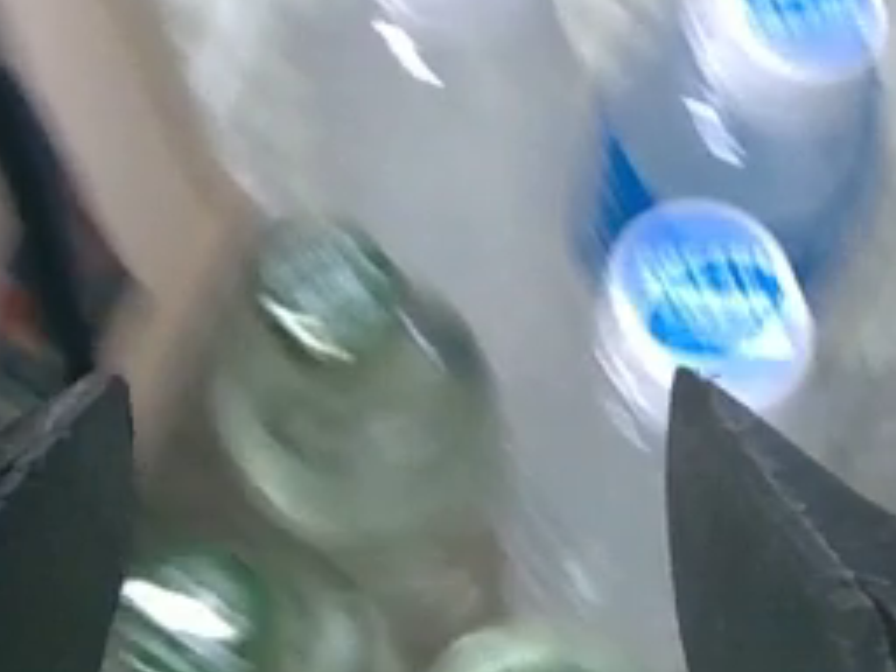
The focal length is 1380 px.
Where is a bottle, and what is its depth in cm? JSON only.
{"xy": [750, 99], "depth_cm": 25.7}
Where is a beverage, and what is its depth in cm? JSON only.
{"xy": [253, 670], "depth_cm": 23.7}
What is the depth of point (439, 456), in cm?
30.2
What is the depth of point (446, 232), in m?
0.317
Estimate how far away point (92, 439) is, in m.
0.134
